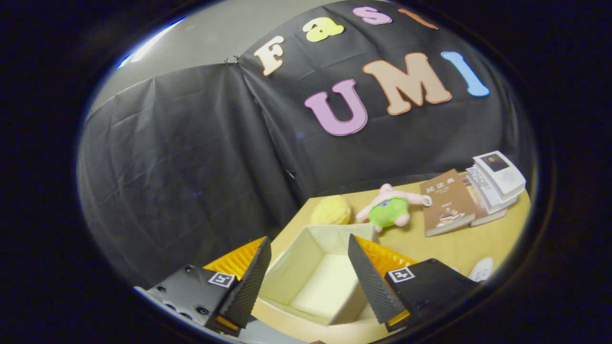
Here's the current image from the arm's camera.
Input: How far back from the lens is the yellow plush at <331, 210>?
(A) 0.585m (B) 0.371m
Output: A
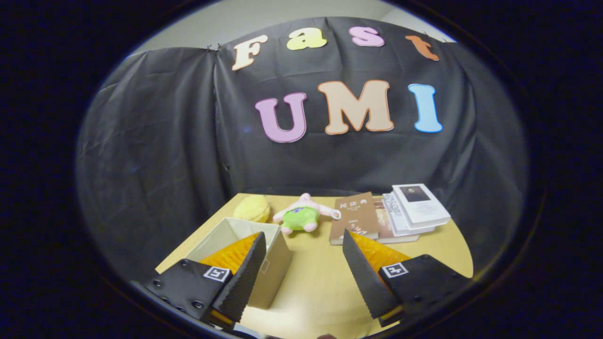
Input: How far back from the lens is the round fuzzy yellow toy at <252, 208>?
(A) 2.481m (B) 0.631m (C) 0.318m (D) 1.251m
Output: B
